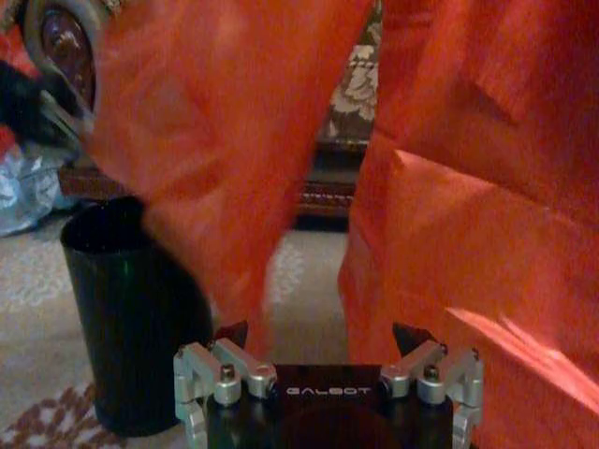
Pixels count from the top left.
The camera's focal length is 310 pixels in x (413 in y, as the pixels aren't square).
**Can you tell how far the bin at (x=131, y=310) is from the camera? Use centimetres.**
about 45.3 cm

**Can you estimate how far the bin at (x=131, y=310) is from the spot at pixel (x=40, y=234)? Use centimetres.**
about 90.9 cm

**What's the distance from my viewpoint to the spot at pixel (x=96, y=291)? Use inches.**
about 17.2 in

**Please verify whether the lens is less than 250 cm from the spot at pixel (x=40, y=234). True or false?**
true

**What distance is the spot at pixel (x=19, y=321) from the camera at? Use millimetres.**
about 730 mm

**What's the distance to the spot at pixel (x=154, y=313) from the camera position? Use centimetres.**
about 47.0 cm

